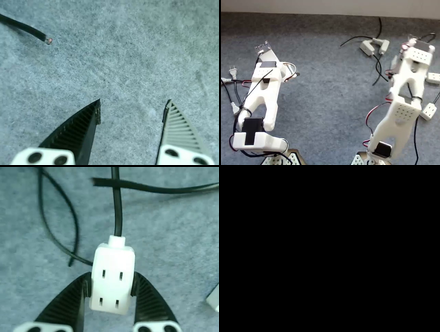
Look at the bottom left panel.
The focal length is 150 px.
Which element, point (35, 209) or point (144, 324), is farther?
point (35, 209)

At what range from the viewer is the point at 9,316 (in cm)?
20.3

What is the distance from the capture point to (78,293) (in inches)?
3.86

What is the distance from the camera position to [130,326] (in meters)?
0.209

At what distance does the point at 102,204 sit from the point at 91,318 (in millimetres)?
147

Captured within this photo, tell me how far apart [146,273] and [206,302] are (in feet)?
0.285

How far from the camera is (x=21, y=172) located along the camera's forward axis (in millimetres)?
135

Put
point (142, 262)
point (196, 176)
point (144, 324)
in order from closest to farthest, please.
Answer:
point (144, 324) → point (196, 176) → point (142, 262)

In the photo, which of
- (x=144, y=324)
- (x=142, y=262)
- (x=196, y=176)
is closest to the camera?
(x=144, y=324)

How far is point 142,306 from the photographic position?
0.292 feet

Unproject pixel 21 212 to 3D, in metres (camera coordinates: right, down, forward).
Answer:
(-0.088, -0.036, 0.149)

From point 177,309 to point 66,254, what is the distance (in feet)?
0.501

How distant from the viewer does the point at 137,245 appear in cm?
16.2

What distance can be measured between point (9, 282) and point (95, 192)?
0.477ft

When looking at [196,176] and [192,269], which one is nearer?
[196,176]

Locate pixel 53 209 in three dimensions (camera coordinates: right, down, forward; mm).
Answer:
(-57, -38, 148)

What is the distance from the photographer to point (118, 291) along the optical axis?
0.112 metres

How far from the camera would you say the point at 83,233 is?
157mm

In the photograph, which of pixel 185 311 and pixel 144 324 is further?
pixel 185 311

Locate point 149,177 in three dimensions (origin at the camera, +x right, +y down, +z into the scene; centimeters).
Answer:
(3.1, -6.3, 13.5)

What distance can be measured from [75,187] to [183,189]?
0.096 metres

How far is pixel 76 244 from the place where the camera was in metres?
0.162
